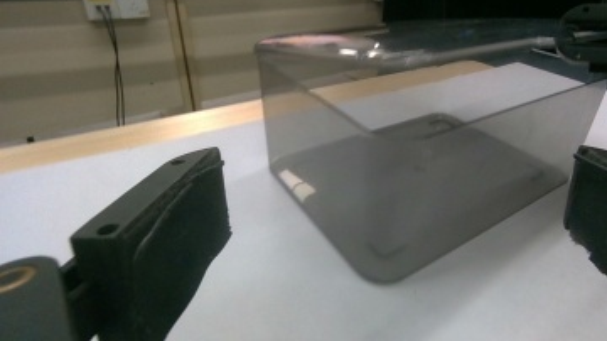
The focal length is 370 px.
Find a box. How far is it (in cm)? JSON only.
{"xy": [422, 156], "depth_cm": 17.6}
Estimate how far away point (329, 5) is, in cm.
163.5
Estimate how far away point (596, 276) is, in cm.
23.0
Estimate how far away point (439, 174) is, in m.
0.191
